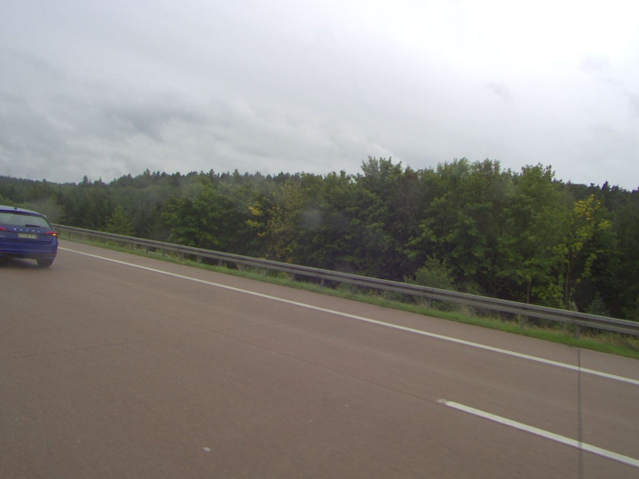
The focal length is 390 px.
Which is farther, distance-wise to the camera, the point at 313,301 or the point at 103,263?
the point at 103,263

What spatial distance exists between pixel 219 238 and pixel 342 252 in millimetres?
18735

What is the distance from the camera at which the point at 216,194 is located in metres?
58.1

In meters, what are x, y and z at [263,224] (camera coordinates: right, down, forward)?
(-7.17, -1.92, 51.76)

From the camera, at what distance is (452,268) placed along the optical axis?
3641 cm

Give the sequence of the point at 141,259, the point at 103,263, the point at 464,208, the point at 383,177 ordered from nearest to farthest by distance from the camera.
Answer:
the point at 103,263 → the point at 141,259 → the point at 464,208 → the point at 383,177

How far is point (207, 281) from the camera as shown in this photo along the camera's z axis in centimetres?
1260

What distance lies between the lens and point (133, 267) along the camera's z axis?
46.0 feet

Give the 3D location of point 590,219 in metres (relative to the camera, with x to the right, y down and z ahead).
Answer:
(22.89, -1.64, 32.19)

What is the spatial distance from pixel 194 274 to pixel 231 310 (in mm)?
6397

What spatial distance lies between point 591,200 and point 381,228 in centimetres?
1904

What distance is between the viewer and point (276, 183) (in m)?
55.0

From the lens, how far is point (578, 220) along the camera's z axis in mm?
40467

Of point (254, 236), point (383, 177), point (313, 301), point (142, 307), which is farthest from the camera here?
point (254, 236)

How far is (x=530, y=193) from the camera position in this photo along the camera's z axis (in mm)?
36371

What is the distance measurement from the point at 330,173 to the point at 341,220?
7.18m

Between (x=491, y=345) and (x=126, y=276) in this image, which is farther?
(x=126, y=276)

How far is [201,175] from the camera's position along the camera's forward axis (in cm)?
6281

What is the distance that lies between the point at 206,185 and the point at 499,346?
6018 centimetres

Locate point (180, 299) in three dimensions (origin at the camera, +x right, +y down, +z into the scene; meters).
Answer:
(-3.00, 1.26, 8.71)

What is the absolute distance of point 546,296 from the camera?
37.3 m

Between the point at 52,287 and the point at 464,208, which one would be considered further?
the point at 464,208

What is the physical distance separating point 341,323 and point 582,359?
4.94 meters
